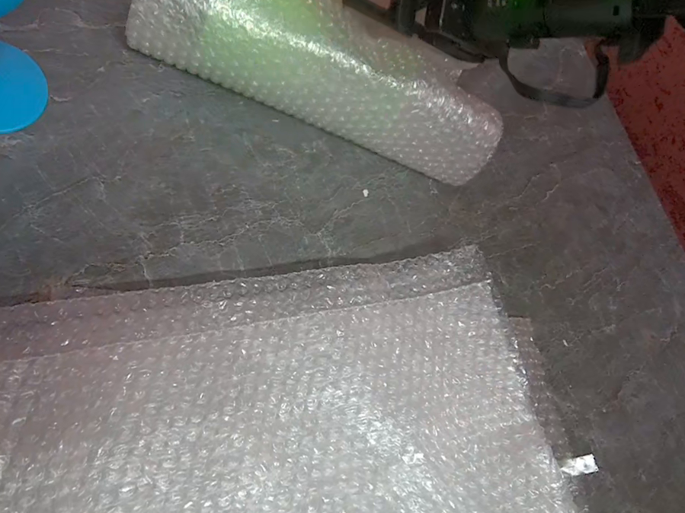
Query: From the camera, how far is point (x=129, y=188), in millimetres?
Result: 354 mm
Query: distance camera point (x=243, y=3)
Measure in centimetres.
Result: 39.0 cm
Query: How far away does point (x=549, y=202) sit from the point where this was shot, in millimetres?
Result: 600 mm
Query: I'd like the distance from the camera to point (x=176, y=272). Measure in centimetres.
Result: 34.6 cm
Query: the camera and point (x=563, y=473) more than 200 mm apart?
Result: Yes
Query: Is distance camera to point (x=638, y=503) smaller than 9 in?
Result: No
